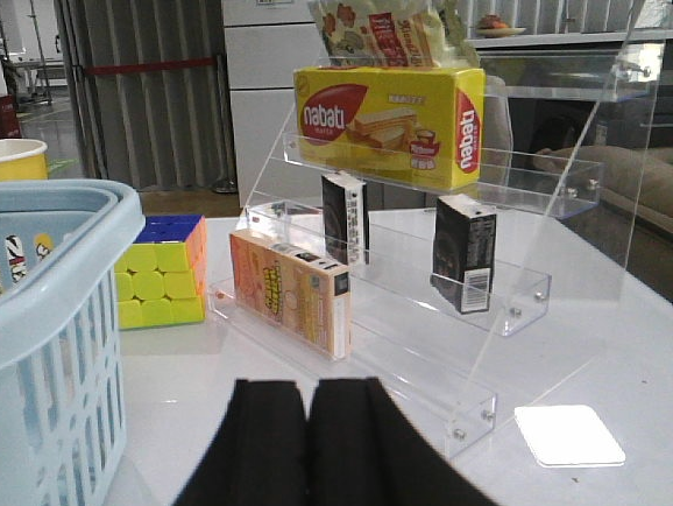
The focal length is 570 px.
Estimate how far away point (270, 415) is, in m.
0.097
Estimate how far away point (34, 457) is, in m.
0.247
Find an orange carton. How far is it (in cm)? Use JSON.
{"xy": [405, 125], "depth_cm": 47.7}
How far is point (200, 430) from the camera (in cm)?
42.6
